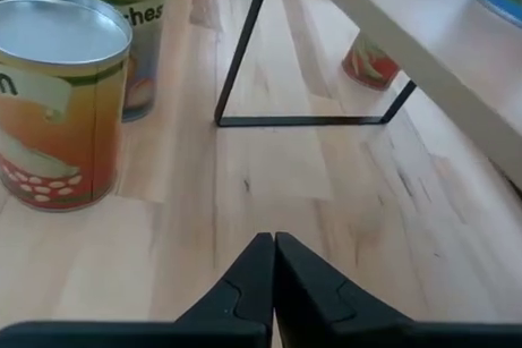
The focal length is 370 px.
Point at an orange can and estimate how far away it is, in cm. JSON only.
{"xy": [371, 67], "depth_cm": 41.6}
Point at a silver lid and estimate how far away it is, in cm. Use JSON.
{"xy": [49, 25], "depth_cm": 16.4}
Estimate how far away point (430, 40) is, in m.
0.150
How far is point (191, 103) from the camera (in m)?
0.311
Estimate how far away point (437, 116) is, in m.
0.423
